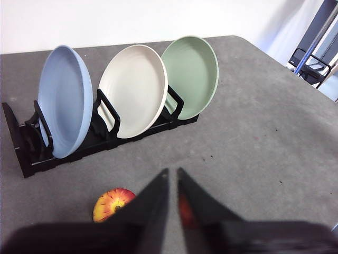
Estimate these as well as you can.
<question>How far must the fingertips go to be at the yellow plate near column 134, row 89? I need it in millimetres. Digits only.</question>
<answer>437</answer>
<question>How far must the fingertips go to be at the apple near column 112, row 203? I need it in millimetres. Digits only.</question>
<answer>270</answer>
